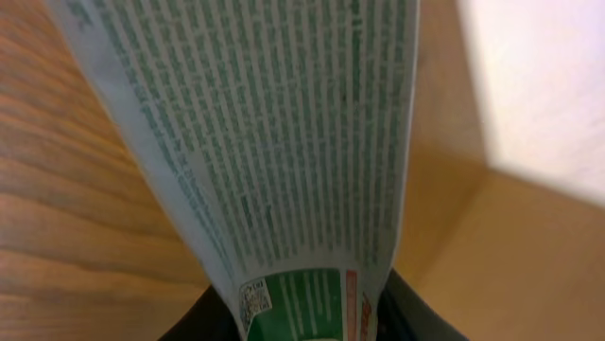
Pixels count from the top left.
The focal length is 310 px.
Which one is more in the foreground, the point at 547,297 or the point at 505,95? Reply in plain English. From the camera's viewpoint, the closer of the point at 547,297 and the point at 505,95 is the point at 505,95.
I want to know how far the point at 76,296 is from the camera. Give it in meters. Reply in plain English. The estimated depth of the point at 76,296 from the camera is 0.166 m.
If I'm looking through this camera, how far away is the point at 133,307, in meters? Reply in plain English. From the viewpoint of this photo, the point at 133,307 is 0.193 m away.
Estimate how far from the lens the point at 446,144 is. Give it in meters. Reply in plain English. From the lens, the point at 446,144 is about 0.432 m away.
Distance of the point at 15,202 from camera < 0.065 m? no
